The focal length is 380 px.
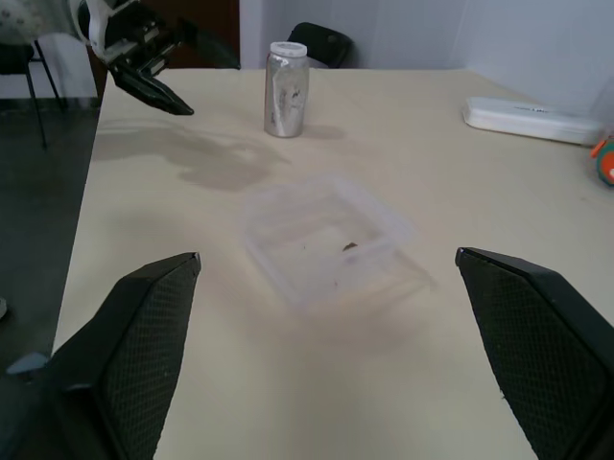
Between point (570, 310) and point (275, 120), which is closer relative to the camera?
point (570, 310)

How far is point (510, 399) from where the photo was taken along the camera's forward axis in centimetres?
7.7

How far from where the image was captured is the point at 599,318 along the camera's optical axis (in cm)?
6.3

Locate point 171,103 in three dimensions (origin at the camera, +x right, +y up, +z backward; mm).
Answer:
(-117, 111, -346)

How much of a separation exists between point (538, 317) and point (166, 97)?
0.35m

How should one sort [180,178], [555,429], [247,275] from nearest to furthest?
[555,429], [247,275], [180,178]

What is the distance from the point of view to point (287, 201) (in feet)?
1.22

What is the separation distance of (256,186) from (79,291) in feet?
0.63

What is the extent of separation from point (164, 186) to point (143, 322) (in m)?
0.33

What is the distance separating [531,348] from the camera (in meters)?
0.07

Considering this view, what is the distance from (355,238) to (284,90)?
0.734ft

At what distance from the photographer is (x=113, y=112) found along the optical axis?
0.50m

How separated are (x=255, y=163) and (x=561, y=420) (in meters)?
0.40

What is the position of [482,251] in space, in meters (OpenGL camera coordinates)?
(0.047, -0.007, -0.096)

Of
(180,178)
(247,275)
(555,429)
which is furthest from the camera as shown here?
(180,178)

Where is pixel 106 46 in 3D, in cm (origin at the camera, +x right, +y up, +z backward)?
(-16.7, 15.5, -32.7)

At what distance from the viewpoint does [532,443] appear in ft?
0.23

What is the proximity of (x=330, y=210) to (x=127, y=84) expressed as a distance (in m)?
0.22

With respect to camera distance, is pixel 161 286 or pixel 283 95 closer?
pixel 161 286

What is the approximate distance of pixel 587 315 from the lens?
0.06 m

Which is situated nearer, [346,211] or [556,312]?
[556,312]

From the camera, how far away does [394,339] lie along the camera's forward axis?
0.831ft

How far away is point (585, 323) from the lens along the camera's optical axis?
62 mm
